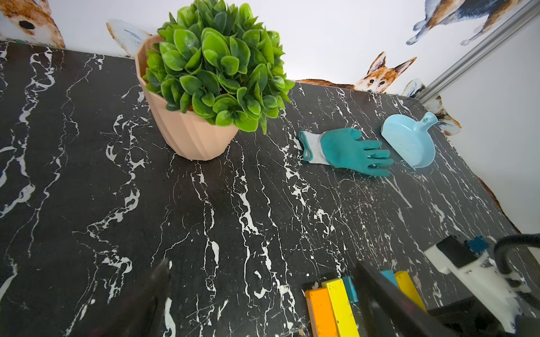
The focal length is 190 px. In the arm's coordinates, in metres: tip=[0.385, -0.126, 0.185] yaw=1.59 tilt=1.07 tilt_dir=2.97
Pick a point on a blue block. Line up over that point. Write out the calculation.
Blue block: at (347, 280)
Going straight down, the gripper lands at: (219, 283)
Error right in the image: about 0.182 m
Error up in the image: about 0.006 m
Image right, in the arm's axes = (cos(yaw), sin(yaw)) = (cos(1.59), sin(1.59)) = (-0.019, 1.000)
Image up, in the arm's axes = (-sin(yaw), cos(yaw)) = (-1.000, -0.019)
Move = error right * image right + error up * image up = 0.182 * (-0.019, 1.000) + 0.006 * (-1.000, -0.019) = (-0.009, 0.182) m
Target = tip + move = (0.385, -0.126) + (-0.009, 0.182) = (0.376, 0.056) m
Distance to move = sqrt((-0.009)^2 + 0.182^2) = 0.182 m
Already lined up (within 0.02 m)? 0.182 >= 0.02, so no
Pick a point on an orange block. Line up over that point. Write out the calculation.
Orange block: at (317, 298)
Going straight down, the gripper lands at: (219, 283)
Error right in the image: about 0.129 m
Error up in the image: about -0.015 m
Image right, in the arm's axes = (cos(yaw), sin(yaw)) = (cos(1.59), sin(1.59)) = (-0.019, 1.000)
Image up, in the arm's axes = (-sin(yaw), cos(yaw)) = (-1.000, -0.019)
Move = error right * image right + error up * image up = 0.129 * (-0.019, 1.000) + (-0.015) * (-1.000, -0.019) = (0.013, 0.129) m
Target = tip + move = (0.385, -0.126) + (0.013, 0.129) = (0.398, 0.003) m
Distance to move = sqrt(0.013^2 + 0.129^2) = 0.130 m
Already lined up (within 0.02 m)? 0.130 >= 0.02, so no
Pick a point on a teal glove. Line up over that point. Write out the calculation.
Teal glove: at (336, 149)
Going straight down, the gripper lands at: (219, 283)
Error right in the image: about 0.200 m
Error up in the image: about 0.219 m
Image right, in the arm's axes = (cos(yaw), sin(yaw)) = (cos(1.59), sin(1.59)) = (-0.019, 1.000)
Image up, in the arm's axes = (-sin(yaw), cos(yaw)) = (-1.000, -0.019)
Move = error right * image right + error up * image up = 0.200 * (-0.019, 1.000) + 0.219 * (-1.000, -0.019) = (-0.223, 0.196) m
Target = tip + move = (0.385, -0.126) + (-0.223, 0.196) = (0.162, 0.070) m
Distance to move = sqrt((-0.223)^2 + 0.196^2) = 0.297 m
Already lined up (within 0.02 m)? 0.297 >= 0.02, so no
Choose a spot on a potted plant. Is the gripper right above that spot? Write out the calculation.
Potted plant: at (212, 79)
Going straight down, the gripper lands at: (219, 283)
Error right in the image: about -0.044 m
Error up in the image: about 0.139 m
Image right, in the arm's axes = (cos(yaw), sin(yaw)) = (cos(1.59), sin(1.59)) = (-0.019, 1.000)
Image up, in the arm's axes = (-sin(yaw), cos(yaw)) = (-1.000, -0.019)
Move = error right * image right + error up * image up = -0.044 * (-0.019, 1.000) + 0.139 * (-1.000, -0.019) = (-0.138, -0.047) m
Target = tip + move = (0.385, -0.126) + (-0.138, -0.047) = (0.247, -0.173) m
Distance to move = sqrt((-0.138)^2 + (-0.047)^2) = 0.146 m
Lined up (within 0.02 m)? 0.146 >= 0.02, so no
